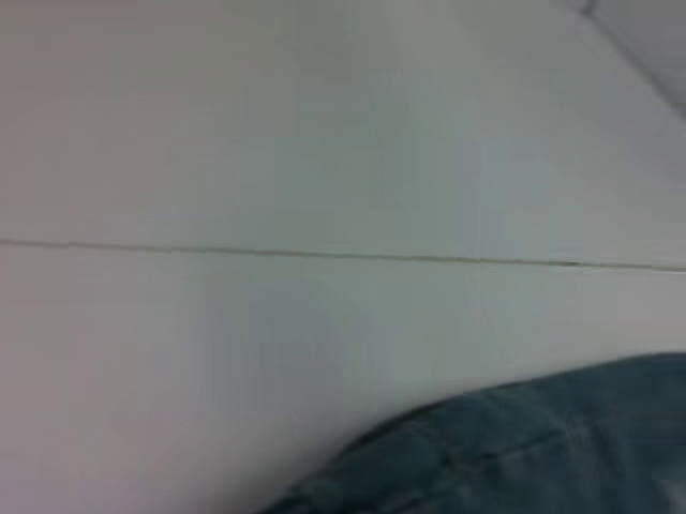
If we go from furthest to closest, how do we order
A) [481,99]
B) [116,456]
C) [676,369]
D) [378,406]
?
1. [481,99]
2. [676,369]
3. [378,406]
4. [116,456]

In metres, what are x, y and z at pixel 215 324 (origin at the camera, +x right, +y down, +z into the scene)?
(-0.061, 0.033, 0.335)

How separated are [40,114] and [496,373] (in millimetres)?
309

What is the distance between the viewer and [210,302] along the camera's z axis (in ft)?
1.126

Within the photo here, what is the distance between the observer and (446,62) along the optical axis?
0.694 m

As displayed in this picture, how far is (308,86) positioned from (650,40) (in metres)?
0.724

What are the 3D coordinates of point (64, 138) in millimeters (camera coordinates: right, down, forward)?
(-153, -69, 372)

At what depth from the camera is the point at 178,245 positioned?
1.174 feet

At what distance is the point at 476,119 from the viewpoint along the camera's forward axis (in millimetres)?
632

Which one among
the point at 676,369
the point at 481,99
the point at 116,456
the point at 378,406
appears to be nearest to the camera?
the point at 116,456

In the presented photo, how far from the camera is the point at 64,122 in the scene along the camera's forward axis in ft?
1.246

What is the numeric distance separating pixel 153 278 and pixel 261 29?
30.2 cm

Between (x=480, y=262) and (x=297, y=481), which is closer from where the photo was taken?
(x=297, y=481)

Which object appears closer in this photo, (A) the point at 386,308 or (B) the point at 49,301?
(B) the point at 49,301

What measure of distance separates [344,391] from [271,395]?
42 mm

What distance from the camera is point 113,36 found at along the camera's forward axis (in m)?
0.455

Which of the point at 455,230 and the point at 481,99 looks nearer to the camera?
the point at 455,230

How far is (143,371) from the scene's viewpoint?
0.300 metres

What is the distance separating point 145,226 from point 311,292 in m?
0.100

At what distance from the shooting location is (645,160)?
0.747 metres

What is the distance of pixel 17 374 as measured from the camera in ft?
0.904

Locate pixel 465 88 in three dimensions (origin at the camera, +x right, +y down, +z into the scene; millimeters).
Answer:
(133, -176, 670)

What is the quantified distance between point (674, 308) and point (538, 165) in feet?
0.574
